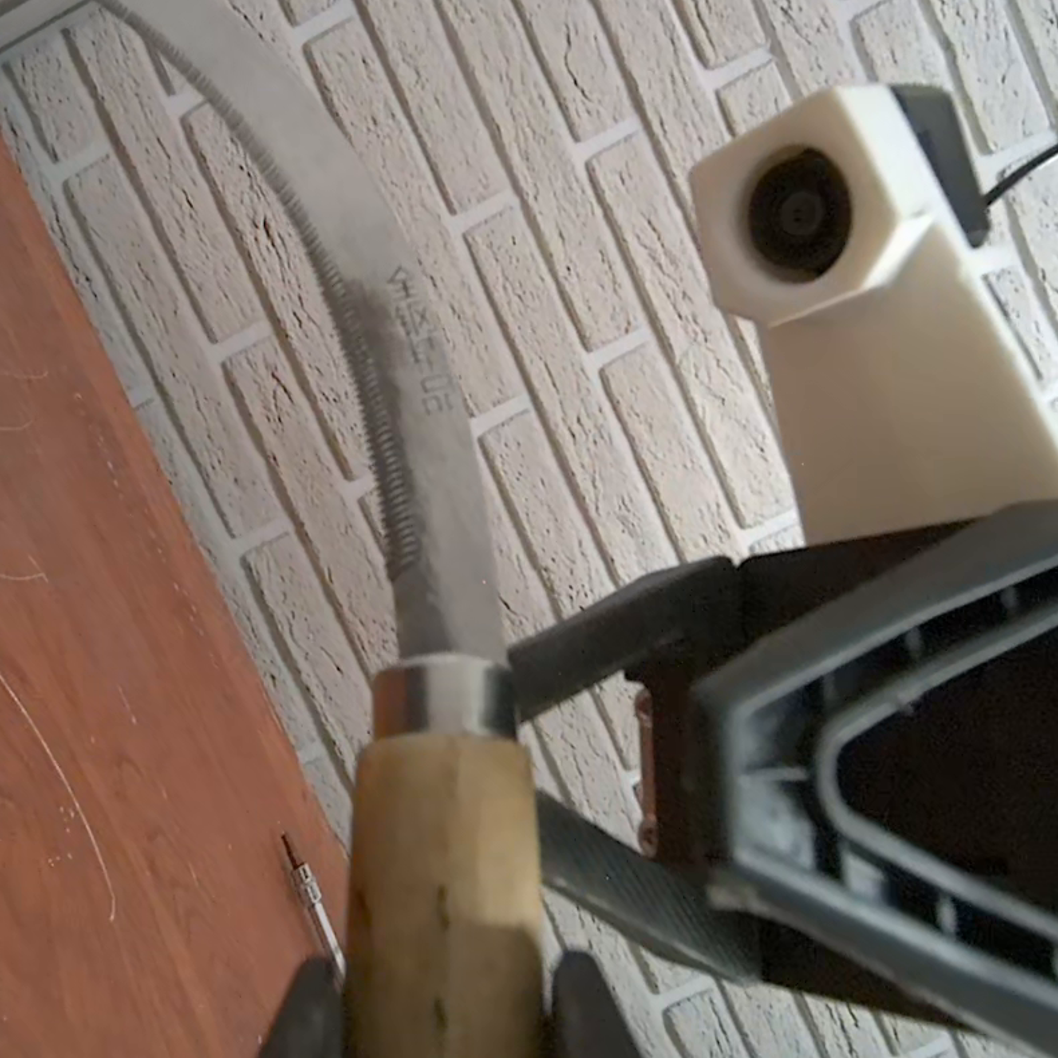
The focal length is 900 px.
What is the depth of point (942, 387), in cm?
15.3
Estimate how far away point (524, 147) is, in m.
0.585
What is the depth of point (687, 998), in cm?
64.5
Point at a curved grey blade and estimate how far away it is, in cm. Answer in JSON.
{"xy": [431, 553], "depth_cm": 9.0}
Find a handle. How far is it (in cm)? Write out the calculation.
Location: (449, 860)
Edge pixels: (347, 990), (541, 990)
Apparent size = 541 − 347 = 194 px
True size ≈ 1.7 cm
Depth = focal length × true size / apparent size = 900 × 1.7 / 194 = 7.9 cm
